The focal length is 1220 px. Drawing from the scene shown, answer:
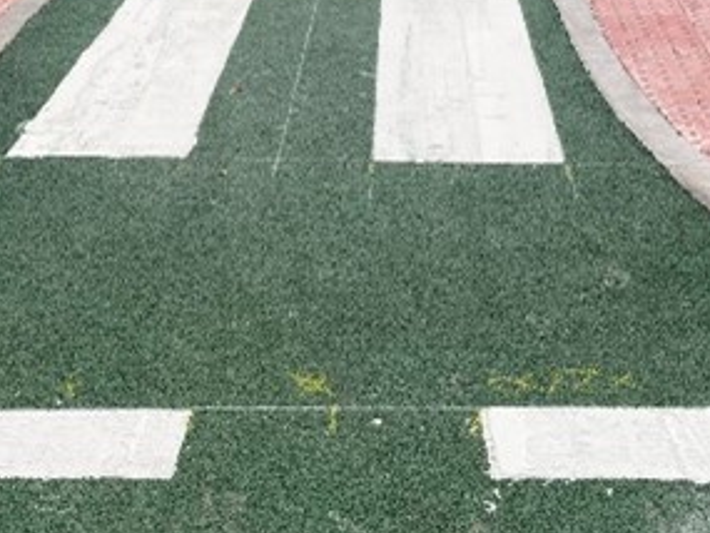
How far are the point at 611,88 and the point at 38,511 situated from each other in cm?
387

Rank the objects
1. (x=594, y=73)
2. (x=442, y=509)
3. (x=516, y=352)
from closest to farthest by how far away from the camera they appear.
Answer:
(x=442, y=509) < (x=516, y=352) < (x=594, y=73)

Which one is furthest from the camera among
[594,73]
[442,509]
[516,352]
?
[594,73]

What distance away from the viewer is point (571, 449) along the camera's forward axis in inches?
145

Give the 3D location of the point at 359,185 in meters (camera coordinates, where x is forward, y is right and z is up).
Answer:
(5.33, 0.02, 0.36)

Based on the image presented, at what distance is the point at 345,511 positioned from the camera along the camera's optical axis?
3458mm

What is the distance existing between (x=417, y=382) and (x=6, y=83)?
341cm

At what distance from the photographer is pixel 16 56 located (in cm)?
677

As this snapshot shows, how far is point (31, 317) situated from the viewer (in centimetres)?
439

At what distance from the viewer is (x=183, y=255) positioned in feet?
15.7

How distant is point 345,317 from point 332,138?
1602mm

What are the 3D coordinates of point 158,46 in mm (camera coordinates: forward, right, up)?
(6982, -1137, 1274)

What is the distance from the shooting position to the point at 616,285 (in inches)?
180

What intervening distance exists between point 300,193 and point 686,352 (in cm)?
184

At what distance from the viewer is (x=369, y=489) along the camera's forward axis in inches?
139

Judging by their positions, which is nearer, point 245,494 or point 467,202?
point 245,494

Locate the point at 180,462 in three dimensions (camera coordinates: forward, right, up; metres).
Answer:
(3.65, -0.52, -0.57)

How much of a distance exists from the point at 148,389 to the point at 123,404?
107 millimetres

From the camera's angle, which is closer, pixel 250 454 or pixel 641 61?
pixel 250 454

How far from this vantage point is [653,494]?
351 cm

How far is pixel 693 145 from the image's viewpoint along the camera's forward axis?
5599 mm

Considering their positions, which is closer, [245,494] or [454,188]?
[245,494]

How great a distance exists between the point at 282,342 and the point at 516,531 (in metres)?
1.19
